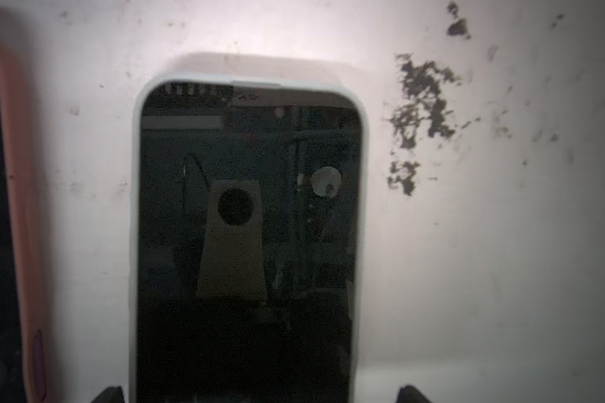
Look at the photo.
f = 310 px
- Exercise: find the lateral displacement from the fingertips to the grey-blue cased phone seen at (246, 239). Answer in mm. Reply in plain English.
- Roughly 3 mm left.
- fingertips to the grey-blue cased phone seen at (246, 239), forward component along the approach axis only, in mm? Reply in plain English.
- The grey-blue cased phone seen at (246, 239): 28 mm.
